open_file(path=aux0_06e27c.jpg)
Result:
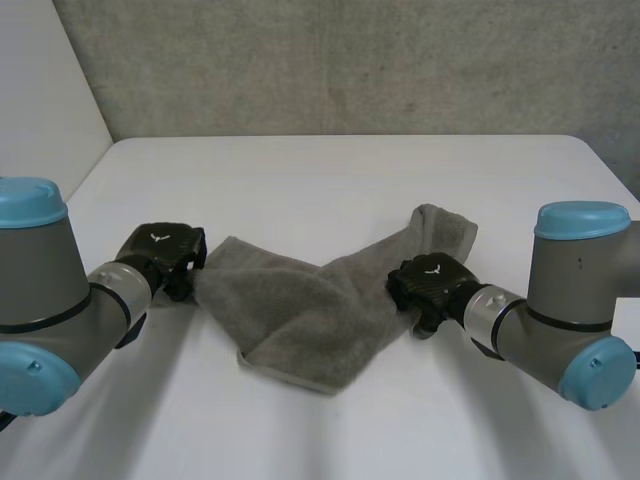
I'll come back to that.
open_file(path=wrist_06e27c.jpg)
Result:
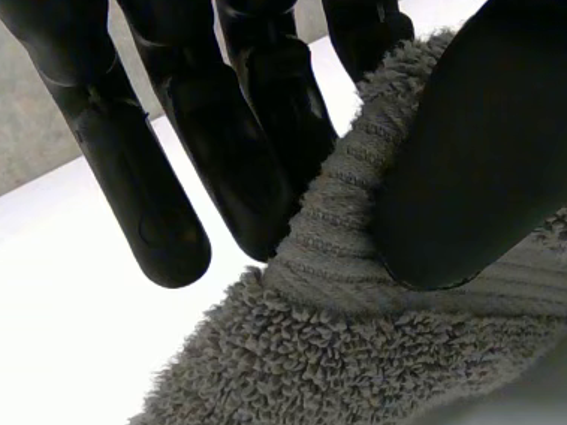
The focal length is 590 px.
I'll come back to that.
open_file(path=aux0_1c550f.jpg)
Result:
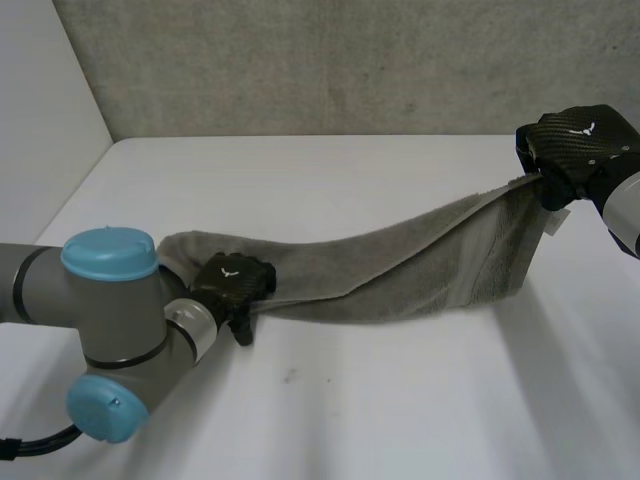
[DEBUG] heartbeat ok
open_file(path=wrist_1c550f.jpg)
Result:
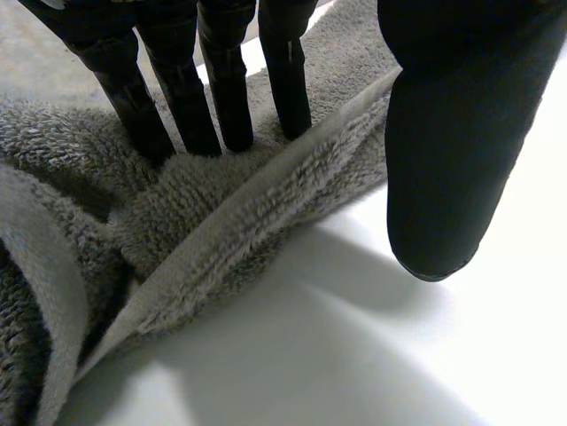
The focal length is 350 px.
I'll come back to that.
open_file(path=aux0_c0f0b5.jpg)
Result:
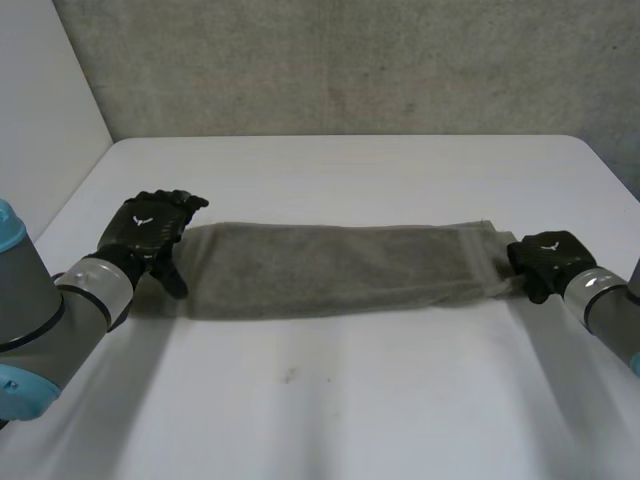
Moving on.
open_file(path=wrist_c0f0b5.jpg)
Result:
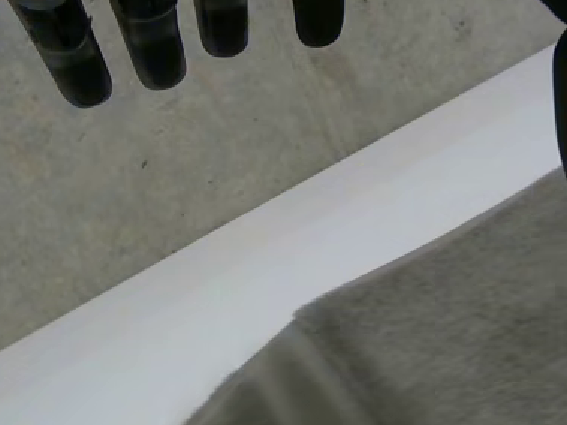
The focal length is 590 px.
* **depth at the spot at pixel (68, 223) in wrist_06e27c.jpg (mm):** 478
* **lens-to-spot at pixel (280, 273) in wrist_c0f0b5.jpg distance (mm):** 451
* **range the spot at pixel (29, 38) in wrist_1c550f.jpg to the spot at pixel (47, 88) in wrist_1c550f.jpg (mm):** 69
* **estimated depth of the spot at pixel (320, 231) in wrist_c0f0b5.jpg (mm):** 497
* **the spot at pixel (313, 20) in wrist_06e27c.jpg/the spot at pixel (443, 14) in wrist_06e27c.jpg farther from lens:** spot at pixel (313, 20) in wrist_06e27c.jpg
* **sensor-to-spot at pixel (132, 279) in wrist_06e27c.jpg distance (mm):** 348
